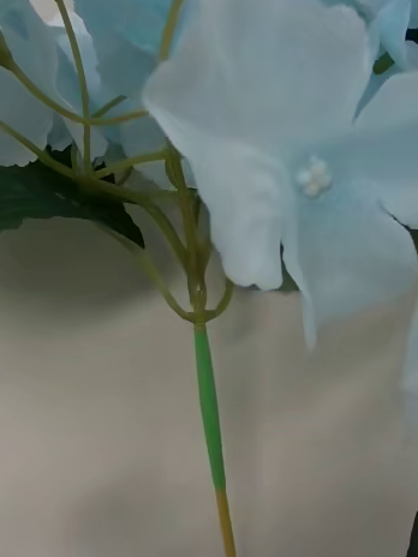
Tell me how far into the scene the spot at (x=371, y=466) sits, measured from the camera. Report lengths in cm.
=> Around 16.2 centimeters
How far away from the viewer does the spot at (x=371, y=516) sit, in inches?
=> Around 6.3 inches
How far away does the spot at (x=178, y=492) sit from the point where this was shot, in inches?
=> Around 6.1 inches
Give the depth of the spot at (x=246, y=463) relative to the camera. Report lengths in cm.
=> Around 15.7 centimeters
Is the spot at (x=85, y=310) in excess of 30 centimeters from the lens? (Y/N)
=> N
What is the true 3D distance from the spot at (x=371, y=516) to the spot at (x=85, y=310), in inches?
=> Around 4.8 inches
